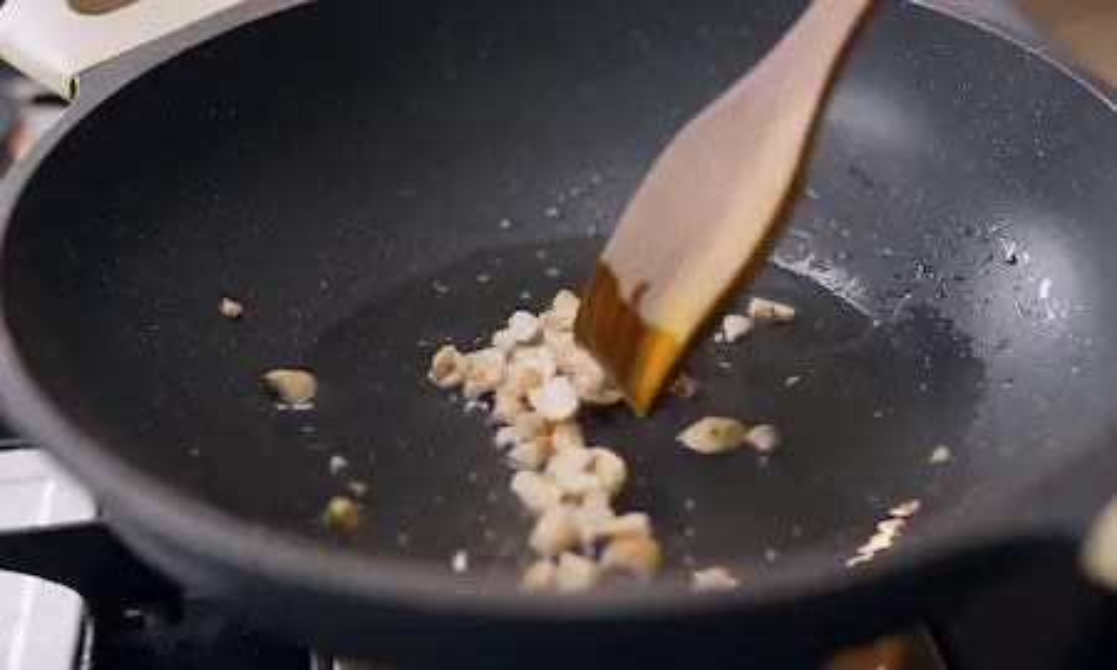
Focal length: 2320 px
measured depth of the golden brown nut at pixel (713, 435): 61.7 centimeters
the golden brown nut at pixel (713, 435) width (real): 0.9 centimeters
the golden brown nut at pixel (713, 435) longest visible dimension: 1.8 centimeters
